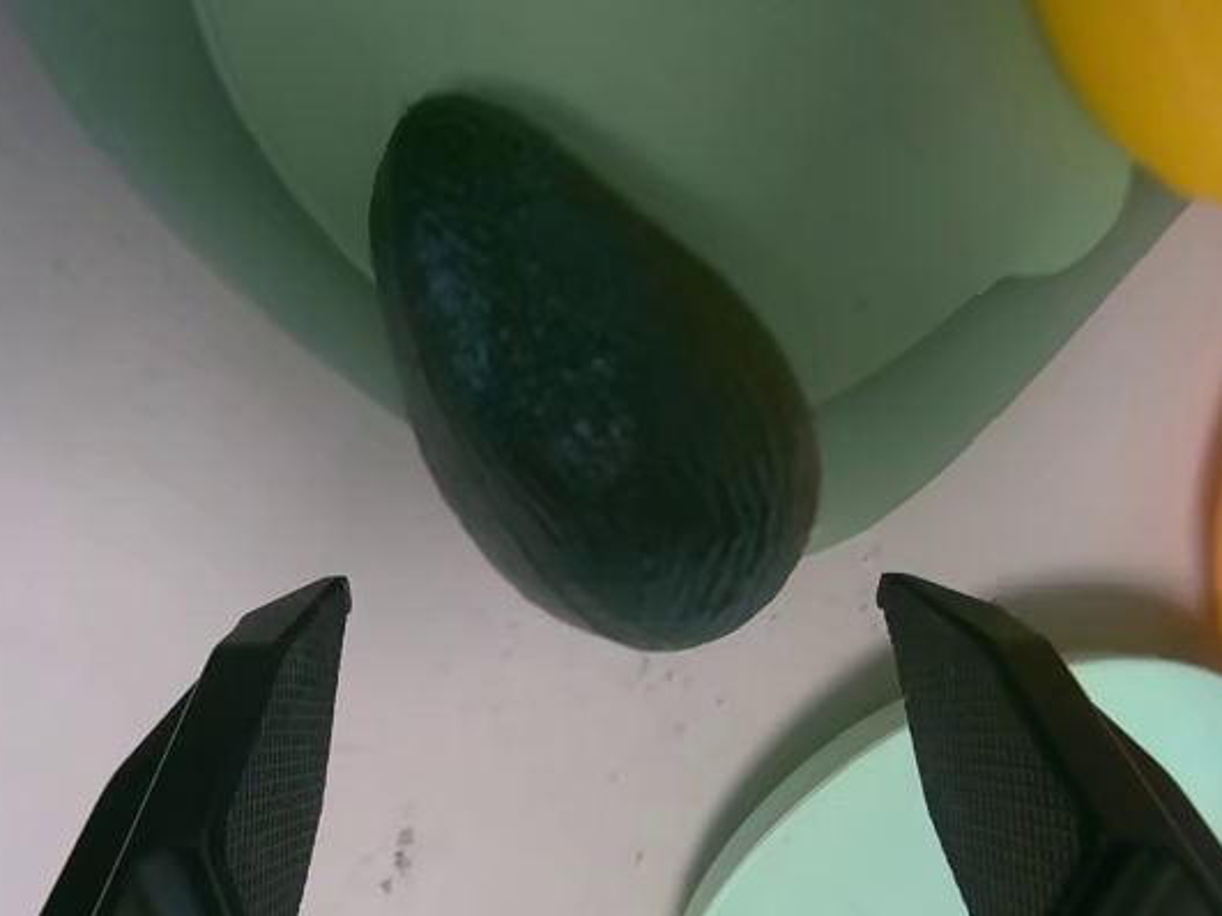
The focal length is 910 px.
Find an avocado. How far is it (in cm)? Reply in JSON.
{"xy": [590, 461], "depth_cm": 13.6}
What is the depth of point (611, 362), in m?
0.136
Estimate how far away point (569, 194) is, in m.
0.144
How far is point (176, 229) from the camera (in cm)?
16.3
